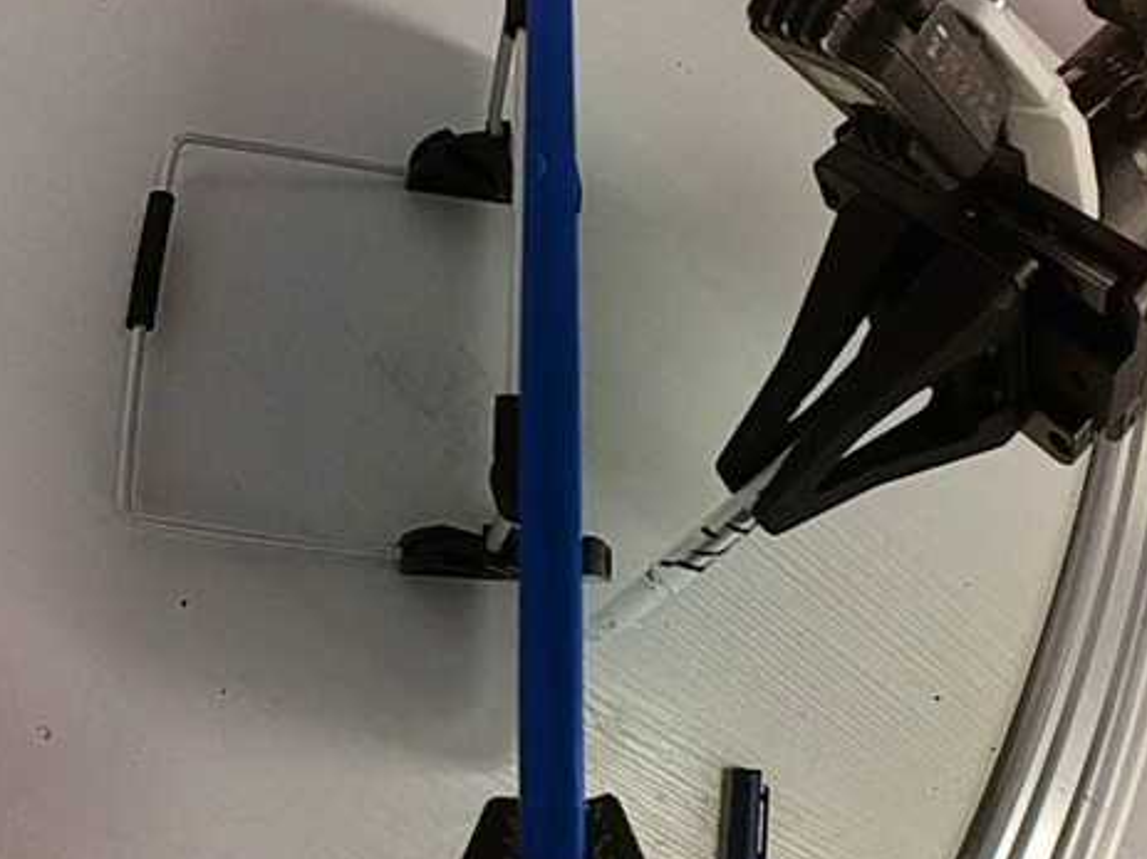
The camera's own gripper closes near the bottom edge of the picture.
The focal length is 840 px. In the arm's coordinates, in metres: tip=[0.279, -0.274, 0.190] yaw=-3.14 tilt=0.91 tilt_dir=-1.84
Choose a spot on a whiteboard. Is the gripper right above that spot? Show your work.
Whiteboard: pixel (548, 313)
Going straight down, the gripper lands at: (381, 770)
Gap right in the image ≈ -0.012 m, after correcting for the viewing angle (in raw pixels, the point is right of the landing spot)
Gap up in the image ≈ 0.051 m
Image right, in the arm's axes = (cos(yaw), sin(yaw)) = (cos(-3.14), sin(-3.14)) = (-1.000, -0.002)
Image up, in the arm's axes = (-sin(yaw), cos(yaw)) = (0.002, -1.000)
Move = gap right × image right + gap up × image up = -0.012 × (-1.000, -0.002) + 0.051 × (0.002, -1.000) = (0.012, -0.051) m
Goal = tip + move = (0.279, -0.274) + (0.012, -0.051) = (0.291, -0.325) m
Distance to move = √(0.012² + (-0.051)²) = 0.052 m
Lined up (within 0.02 m)? 0.052 ≥ 0.02, so no
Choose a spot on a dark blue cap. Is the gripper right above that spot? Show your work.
Dark blue cap: pixel (746, 820)
Going straight down, the gripper lands at: (381, 770)
Gap right in the image ≈ 0.133 m
Gap up in the image ≈ -0.020 m
Image right, in the arm's axes = (cos(yaw), sin(yaw)) = (cos(-3.14), sin(-3.14)) = (-1.000, -0.002)
Image up, in the arm's axes = (-sin(yaw), cos(yaw)) = (0.002, -1.000)
Move = gap right × image right + gap up × image up = 0.133 × (-1.000, -0.002) + (-0.020) × (0.002, -1.000) = (-0.133, 0.020) m
Goal = tip + move = (0.279, -0.274) + (-0.133, 0.020) = (0.146, -0.254) m
Distance to move = √((-0.133)² + 0.020²) = 0.134 m
Lined up (within 0.02 m)? 0.134 ≥ 0.02, so no
